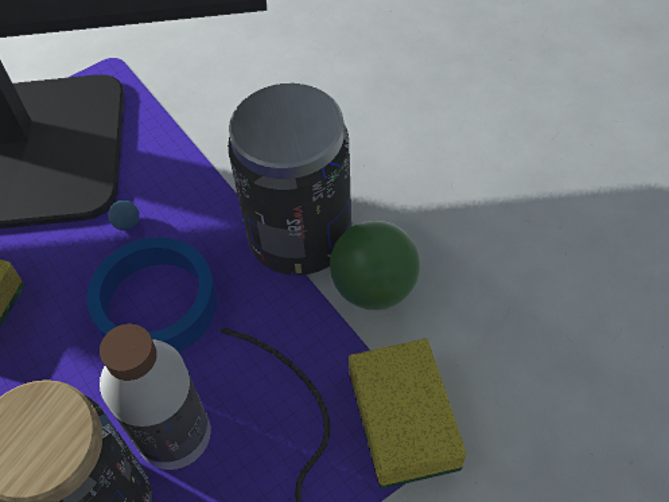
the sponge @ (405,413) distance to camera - 52.2 cm
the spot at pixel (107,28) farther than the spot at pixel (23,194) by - 13.4 cm
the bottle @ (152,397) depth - 45.7 cm
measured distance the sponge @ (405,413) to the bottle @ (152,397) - 16.9 cm
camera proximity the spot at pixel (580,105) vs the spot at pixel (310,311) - the spot at pixel (310,311)
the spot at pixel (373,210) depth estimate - 65.8 cm
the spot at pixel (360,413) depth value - 55.0 cm
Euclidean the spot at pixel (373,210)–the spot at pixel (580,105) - 21.8 cm
